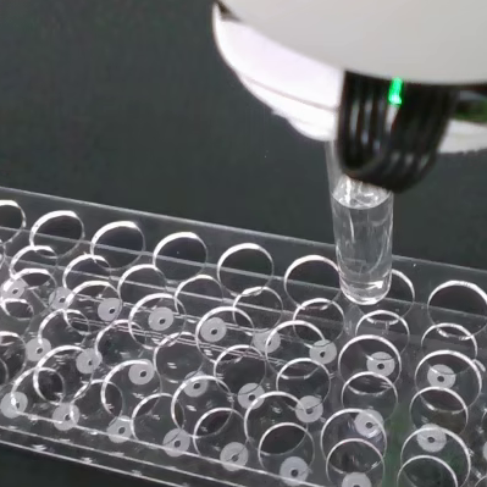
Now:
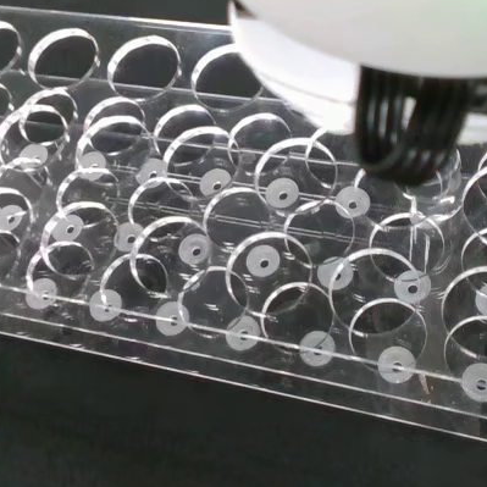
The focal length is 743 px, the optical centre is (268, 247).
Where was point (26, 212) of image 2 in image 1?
[17, 341]
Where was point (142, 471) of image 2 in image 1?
out of view
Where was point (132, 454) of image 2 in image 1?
out of view
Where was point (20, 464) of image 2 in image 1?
out of view
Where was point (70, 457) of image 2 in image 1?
out of view
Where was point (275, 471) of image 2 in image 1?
out of view
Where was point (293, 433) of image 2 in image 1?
out of view
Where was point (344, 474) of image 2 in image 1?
out of view
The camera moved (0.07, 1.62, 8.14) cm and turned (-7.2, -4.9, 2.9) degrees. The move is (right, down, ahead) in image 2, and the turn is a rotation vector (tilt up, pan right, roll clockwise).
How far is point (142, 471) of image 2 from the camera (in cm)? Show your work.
In image 1: out of view, so can't triangulate
Depth by eye ≈ 22.3 cm
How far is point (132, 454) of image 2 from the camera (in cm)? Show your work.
In image 1: out of view, so can't triangulate
Depth by eye ≈ 22.6 cm
